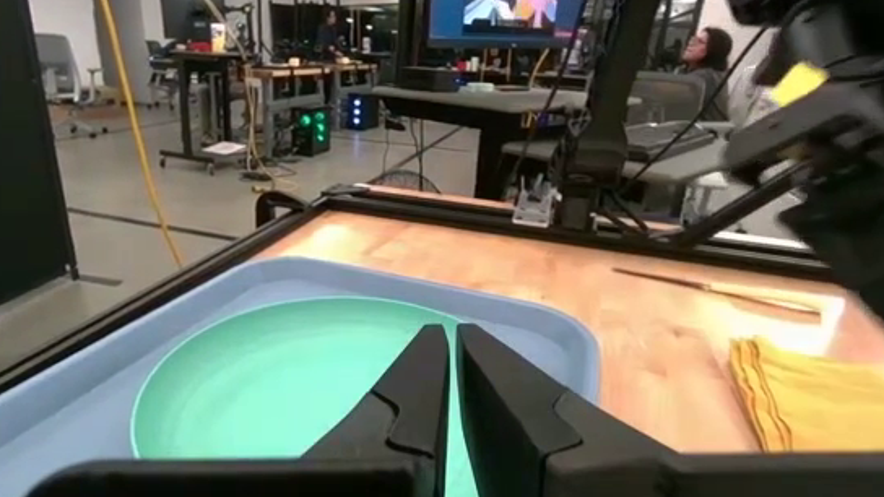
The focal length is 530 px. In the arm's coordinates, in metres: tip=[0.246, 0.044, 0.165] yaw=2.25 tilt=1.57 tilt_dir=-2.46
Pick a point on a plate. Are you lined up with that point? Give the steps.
Plate: pixel (264, 390)
Where the gripper would land if lowered straight down: below the image
Gap right in the image ~ -0.099 m
Gap up in the image ~ 0.234 m
Image right, in the arm's axes = (cos(yaw), sin(yaw)) = (cos(2.25), sin(2.25)) = (-0.628, 0.778)
Image up, in the arm's axes = (-sin(yaw), cos(yaw)) = (-0.778, -0.628)
Move = gap right * image right + gap up * image up = -0.099 * (-0.628, 0.778) + 0.234 * (-0.778, -0.628) = (-0.120, -0.224) m
Goal = tip + move = (0.246, 0.044) + (-0.120, -0.224) = (0.126, -0.180) m
Distance to move = sqrt((-0.120)**2 + (-0.224)**2) = 0.254 m
Lined up (within 0.02 m)? 0.254 >= 0.02, so no
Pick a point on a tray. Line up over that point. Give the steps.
Tray: pixel (538, 328)
Where the gripper would land if lowered straight down: below the image
Gap right in the image ~ 0.136 m
Gap up in the image ~ 0.357 m
Image right, in the arm's axes = (cos(yaw), sin(yaw)) = (cos(2.25), sin(2.25)) = (-0.628, 0.778)
Image up, in the arm's axes = (-sin(yaw), cos(yaw)) = (-0.778, -0.628)
Move = gap right * image right + gap up * image up = 0.136 * (-0.628, 0.778) + 0.357 * (-0.778, -0.628) = (-0.363, -0.118) m
Goal = tip + move = (0.246, 0.044) + (-0.363, -0.118) = (-0.117, -0.074) m
Distance to move = sqrt((-0.363)**2 + (-0.118)**2) = 0.382 m
Already lined up (within 0.02 m)? 0.382 >= 0.02, so no
